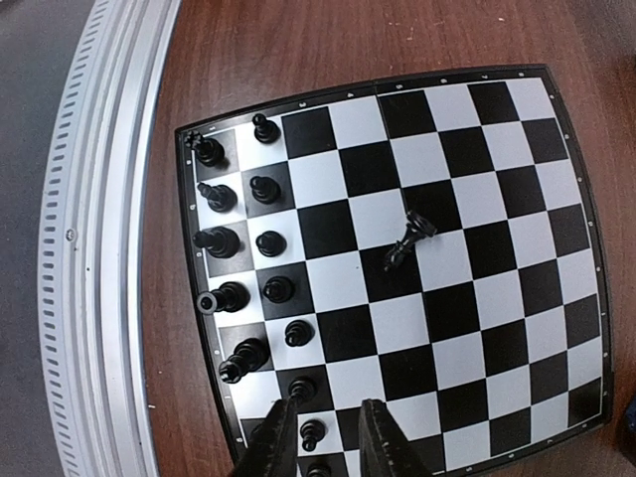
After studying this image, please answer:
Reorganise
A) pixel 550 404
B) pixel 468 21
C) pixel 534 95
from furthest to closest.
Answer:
pixel 468 21 → pixel 534 95 → pixel 550 404

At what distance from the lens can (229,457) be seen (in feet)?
0.681

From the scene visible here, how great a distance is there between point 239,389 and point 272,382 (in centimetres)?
2.3

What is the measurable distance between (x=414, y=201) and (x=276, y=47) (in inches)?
6.28

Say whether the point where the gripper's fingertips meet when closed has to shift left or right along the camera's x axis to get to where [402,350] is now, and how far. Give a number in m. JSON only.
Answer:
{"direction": "right", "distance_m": 0.045}

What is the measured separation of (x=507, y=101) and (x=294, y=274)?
0.184 meters

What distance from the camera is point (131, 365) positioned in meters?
0.221

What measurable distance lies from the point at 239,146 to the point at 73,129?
187mm

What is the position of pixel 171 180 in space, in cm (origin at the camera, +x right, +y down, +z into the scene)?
(-11.2, -4.1, 23.1)

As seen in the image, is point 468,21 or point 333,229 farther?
point 468,21

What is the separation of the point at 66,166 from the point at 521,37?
0.413 m

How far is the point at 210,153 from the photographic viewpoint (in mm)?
203

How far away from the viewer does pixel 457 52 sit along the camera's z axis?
0.717 ft

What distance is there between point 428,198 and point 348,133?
0.064m

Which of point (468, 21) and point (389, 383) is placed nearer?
point (389, 383)

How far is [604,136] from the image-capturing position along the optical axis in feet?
0.658

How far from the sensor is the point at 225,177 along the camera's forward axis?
0.209 meters

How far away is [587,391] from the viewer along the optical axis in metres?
0.171

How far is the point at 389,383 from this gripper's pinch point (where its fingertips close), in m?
0.108

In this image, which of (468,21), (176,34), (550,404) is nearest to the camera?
(550,404)

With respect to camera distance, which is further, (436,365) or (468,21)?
(468,21)

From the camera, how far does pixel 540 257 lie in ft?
0.605

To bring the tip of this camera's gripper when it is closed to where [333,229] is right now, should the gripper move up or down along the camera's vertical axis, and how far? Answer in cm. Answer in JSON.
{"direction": "up", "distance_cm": 5.8}

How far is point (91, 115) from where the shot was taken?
0.798ft

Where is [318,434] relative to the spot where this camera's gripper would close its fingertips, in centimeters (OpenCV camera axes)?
(-0.5, 6.9, 9.3)

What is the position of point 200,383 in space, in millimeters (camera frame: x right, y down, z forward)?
(-88, 105, 215)

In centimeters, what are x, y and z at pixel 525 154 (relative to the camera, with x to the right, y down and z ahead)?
(13.3, -5.4, 19.1)
